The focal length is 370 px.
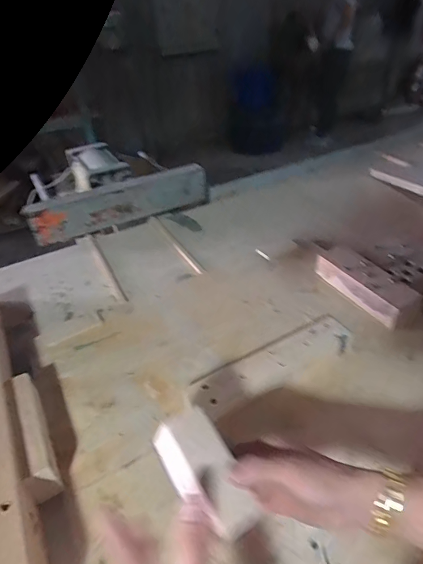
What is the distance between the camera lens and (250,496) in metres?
0.315

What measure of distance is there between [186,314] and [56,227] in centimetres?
47.0

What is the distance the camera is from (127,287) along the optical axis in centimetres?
87.7

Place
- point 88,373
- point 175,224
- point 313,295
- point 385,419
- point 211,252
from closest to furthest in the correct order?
point 385,419 → point 88,373 → point 313,295 → point 211,252 → point 175,224

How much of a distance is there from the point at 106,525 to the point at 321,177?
3.939 ft

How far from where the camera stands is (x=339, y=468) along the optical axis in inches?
13.01

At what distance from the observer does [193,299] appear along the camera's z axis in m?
0.812

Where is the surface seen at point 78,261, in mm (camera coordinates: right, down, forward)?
(-347, -53, 976)

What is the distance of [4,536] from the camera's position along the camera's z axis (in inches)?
15.55

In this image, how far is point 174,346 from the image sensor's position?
2.279 ft

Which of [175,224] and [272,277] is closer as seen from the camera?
[272,277]

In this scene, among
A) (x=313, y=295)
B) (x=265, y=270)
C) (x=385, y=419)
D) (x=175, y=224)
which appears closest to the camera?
(x=385, y=419)

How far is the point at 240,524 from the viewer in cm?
30.4

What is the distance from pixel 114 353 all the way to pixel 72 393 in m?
0.103

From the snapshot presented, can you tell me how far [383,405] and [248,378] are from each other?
216 mm

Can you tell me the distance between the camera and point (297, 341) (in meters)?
0.639

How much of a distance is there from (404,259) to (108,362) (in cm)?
63.0

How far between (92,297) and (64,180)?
2.113 feet

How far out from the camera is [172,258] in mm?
965

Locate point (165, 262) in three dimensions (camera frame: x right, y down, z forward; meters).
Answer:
(-0.116, -0.050, 0.953)

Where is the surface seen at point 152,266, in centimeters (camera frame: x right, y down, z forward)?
(-14.7, -3.8, 93.4)

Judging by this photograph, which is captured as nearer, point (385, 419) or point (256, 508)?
point (256, 508)

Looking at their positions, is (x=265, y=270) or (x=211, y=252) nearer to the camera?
(x=265, y=270)
